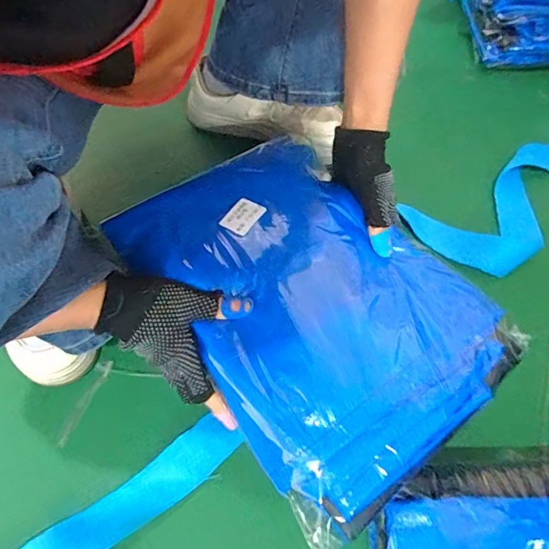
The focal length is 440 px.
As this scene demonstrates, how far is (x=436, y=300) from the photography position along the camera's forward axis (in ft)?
1.31

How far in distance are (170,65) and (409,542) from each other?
0.45m

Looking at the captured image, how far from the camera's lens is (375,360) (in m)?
0.36

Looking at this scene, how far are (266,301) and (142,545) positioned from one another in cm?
25.4

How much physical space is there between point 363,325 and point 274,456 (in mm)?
126

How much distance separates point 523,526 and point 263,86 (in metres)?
0.52

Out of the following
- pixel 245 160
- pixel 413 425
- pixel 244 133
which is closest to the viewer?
pixel 413 425

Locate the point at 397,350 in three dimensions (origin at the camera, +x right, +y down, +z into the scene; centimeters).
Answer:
(10.0, 6.2, 36.6)

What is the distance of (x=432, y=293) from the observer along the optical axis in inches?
15.94

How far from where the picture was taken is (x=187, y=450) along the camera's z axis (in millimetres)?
441

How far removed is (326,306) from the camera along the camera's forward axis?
38.3 centimetres

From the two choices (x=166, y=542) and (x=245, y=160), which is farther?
(x=245, y=160)

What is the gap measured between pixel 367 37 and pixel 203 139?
0.33 metres

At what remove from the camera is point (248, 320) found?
1.227 ft

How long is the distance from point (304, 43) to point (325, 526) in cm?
47.9

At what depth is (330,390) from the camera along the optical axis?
0.35m

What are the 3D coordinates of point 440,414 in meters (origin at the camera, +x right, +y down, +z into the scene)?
(0.130, 0.109, 0.352)

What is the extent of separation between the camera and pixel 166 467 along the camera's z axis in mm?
437

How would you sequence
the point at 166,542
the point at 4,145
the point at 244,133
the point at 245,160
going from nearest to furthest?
the point at 4,145 < the point at 166,542 < the point at 245,160 < the point at 244,133

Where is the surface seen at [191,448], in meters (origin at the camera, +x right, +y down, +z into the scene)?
(-0.083, 0.173, 0.442)

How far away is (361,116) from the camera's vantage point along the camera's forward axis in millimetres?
421

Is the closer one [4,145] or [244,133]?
[4,145]

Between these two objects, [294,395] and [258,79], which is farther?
[258,79]
